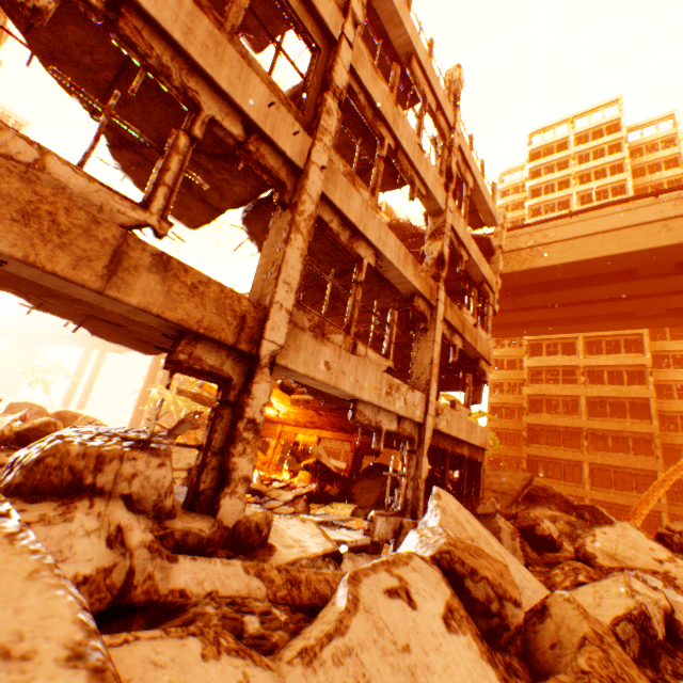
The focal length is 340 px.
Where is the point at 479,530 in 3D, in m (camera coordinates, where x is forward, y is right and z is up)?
(5.96, 2.41, -3.30)

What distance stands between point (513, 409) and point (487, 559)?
46144 mm

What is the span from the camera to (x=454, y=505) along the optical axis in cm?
632

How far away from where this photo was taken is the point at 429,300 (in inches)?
341

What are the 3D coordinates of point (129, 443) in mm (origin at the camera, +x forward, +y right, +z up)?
(3508, -2176, -1047)

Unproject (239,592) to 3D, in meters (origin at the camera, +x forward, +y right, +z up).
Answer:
(3.16, -0.94, -2.32)

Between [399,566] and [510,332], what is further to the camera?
[510,332]

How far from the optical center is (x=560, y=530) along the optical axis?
10594 mm

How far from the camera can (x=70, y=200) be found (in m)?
2.99

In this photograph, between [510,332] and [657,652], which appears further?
[510,332]

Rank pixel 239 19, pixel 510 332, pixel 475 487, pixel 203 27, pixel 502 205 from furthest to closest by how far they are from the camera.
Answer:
1. pixel 502 205
2. pixel 510 332
3. pixel 475 487
4. pixel 239 19
5. pixel 203 27

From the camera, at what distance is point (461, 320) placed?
34.0 ft

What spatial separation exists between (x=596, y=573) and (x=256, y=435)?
678 centimetres

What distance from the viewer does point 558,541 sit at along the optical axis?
29.0 ft

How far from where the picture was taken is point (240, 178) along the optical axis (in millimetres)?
6051

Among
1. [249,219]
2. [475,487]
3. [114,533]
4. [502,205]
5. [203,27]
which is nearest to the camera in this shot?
[114,533]

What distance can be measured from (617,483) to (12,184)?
54.0 metres

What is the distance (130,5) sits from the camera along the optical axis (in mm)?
3553

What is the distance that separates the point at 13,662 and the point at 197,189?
6.94 meters

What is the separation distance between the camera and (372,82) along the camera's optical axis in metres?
7.12

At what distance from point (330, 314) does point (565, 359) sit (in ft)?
107

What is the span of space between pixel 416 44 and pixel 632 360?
34.3 metres

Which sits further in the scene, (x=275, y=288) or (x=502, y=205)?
(x=502, y=205)
